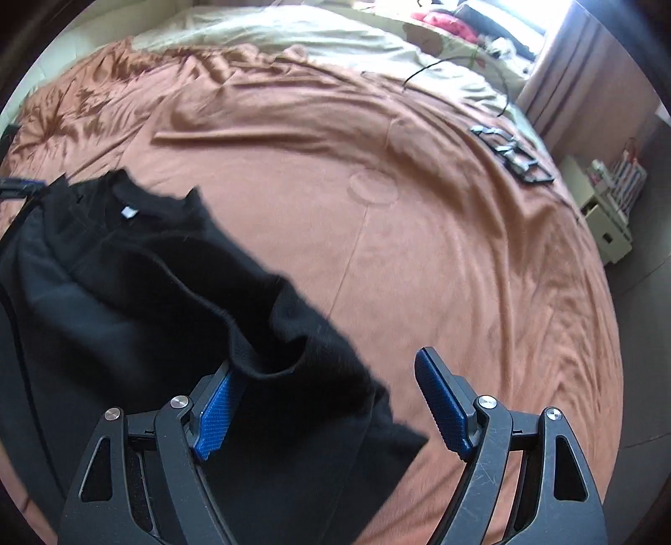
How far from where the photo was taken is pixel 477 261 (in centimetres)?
24.1

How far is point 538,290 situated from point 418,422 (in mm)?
219

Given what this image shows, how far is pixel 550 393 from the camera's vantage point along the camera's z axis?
8.25 inches

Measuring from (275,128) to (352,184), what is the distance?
0.120 m

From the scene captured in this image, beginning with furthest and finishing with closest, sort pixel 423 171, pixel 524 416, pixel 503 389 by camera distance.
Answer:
pixel 423 171
pixel 503 389
pixel 524 416

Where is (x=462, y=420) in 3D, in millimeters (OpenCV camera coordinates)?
(39, 41, 69)

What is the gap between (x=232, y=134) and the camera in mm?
261

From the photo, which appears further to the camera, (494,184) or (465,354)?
(494,184)

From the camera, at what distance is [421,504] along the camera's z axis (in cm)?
13.7

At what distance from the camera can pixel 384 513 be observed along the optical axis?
0.133 m

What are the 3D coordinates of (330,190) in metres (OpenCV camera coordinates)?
(-0.005, -0.092, 0.249)

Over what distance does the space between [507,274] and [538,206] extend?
0.485 feet

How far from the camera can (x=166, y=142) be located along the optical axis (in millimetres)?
252

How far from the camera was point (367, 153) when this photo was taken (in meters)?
0.278

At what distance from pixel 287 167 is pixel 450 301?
0.661ft

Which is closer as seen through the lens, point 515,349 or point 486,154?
point 515,349

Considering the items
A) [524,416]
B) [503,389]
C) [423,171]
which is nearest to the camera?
[524,416]

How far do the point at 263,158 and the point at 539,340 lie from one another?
356mm

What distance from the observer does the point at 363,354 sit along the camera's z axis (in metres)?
0.182

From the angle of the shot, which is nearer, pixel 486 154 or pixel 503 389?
pixel 503 389

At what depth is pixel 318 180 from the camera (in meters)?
0.252

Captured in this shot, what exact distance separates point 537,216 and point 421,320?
253 millimetres

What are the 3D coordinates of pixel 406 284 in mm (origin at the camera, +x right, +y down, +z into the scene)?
(57, -1, 214)
